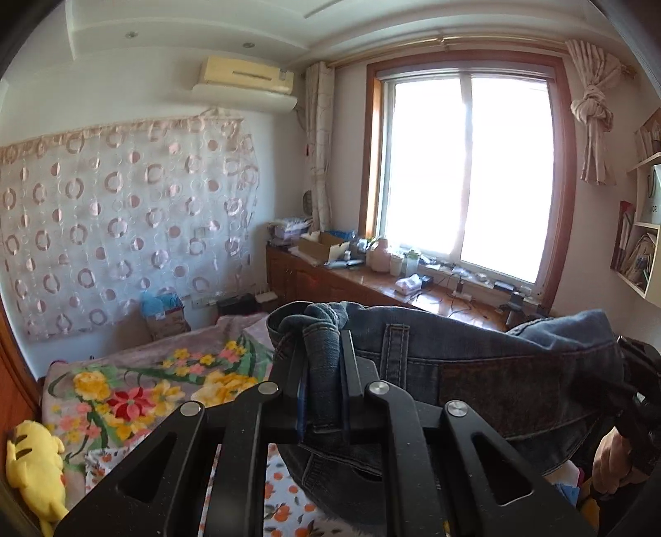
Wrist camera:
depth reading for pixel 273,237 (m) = 2.18
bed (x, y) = 136,384
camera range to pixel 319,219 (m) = 2.07
